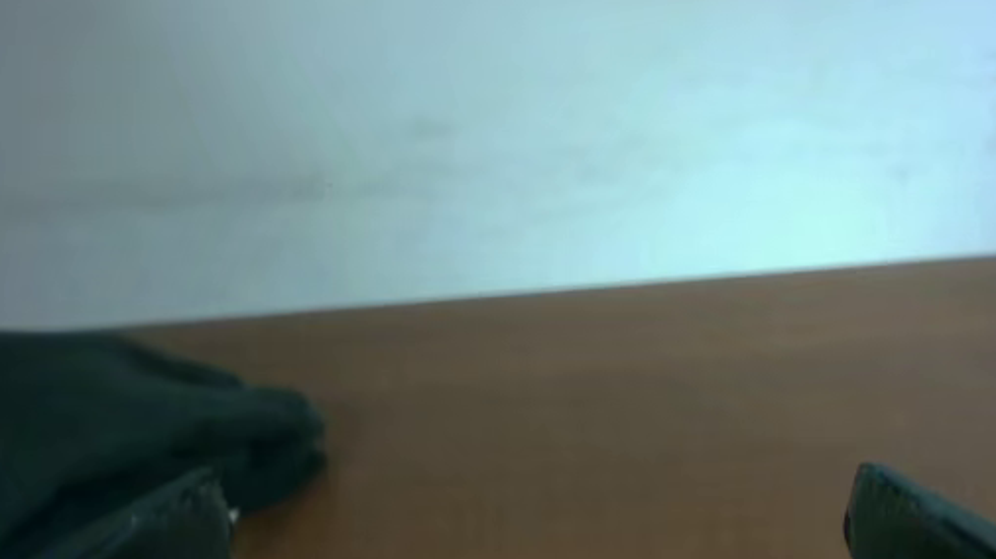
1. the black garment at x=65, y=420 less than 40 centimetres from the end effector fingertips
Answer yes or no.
yes
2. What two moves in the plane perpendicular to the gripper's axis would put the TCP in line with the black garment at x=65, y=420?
22.3 centimetres to the left; 11.9 centimetres down
